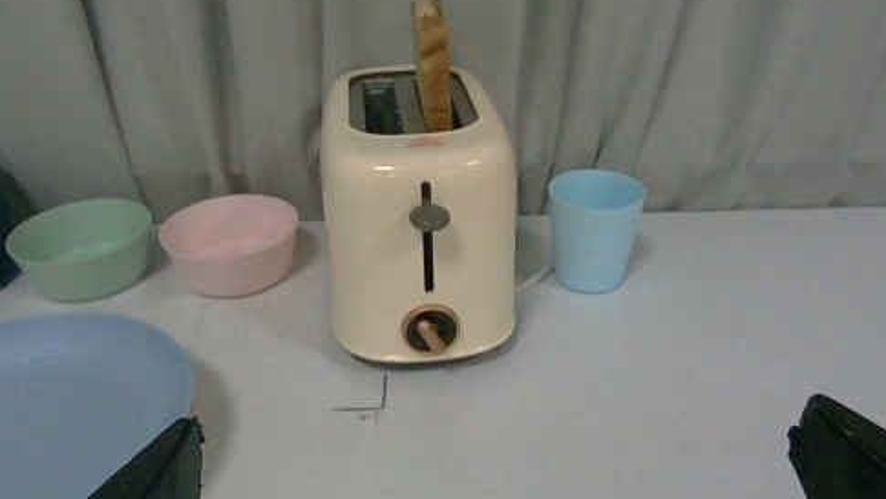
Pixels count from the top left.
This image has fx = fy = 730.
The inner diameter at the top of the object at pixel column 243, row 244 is 11 centimetres.
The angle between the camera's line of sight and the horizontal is 29 degrees.
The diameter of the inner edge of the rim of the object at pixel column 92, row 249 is 11 centimetres.
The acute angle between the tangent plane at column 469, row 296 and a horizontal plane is 87 degrees.
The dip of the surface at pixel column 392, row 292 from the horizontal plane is 88 degrees.
